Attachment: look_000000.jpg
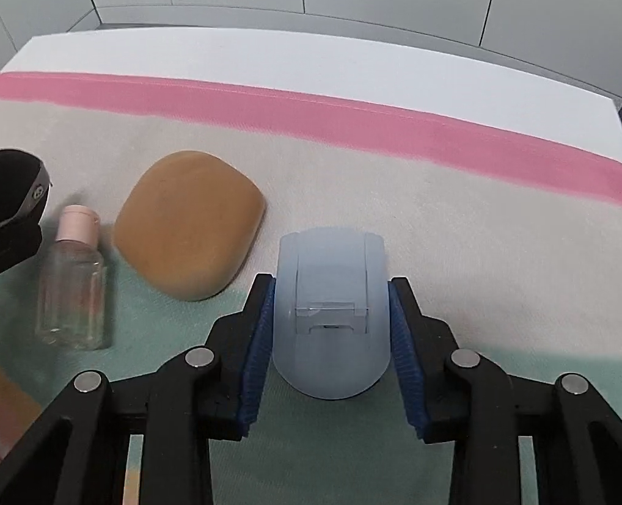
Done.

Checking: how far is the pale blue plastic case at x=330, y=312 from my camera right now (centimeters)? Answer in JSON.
{"result_cm": 11.2}
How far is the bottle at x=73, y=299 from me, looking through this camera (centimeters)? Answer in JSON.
{"result_cm": 13.1}
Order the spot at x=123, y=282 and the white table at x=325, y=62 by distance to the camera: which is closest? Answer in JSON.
{"result": "spot at x=123, y=282"}
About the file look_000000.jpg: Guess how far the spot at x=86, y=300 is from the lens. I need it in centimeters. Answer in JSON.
{"result_cm": 13.2}
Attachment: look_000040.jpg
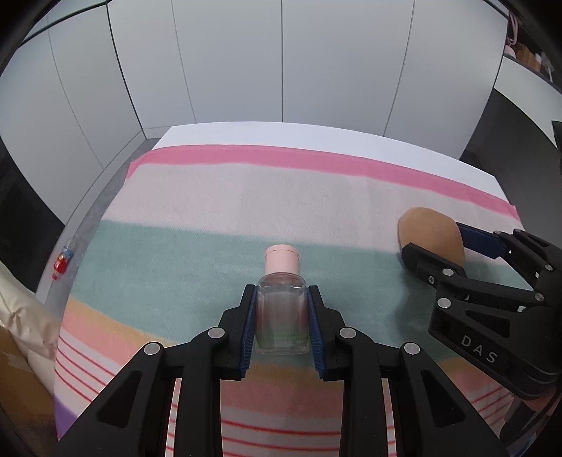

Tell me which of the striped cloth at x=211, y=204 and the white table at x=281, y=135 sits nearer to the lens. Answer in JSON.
{"result": "striped cloth"}
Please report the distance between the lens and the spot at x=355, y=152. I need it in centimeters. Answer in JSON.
{"result_cm": 21.4}
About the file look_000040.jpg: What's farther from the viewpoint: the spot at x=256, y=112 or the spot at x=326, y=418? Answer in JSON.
{"result": "spot at x=256, y=112"}
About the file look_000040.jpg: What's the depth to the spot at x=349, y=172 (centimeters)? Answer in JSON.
{"result_cm": 19.5}
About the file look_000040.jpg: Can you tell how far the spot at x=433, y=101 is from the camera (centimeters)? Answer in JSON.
{"result_cm": 58.4}
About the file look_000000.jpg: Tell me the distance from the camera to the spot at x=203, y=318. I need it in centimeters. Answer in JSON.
{"result_cm": 14.2}
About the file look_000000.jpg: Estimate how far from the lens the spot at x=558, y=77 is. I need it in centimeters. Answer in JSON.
{"result_cm": 72.1}
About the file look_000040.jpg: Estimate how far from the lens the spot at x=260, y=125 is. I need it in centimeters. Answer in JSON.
{"result_cm": 24.3}
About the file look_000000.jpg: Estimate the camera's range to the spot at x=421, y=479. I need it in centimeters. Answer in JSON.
{"result_cm": 11.1}
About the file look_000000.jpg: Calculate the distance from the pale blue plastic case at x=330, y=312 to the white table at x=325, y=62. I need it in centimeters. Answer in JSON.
{"result_cm": 15.7}
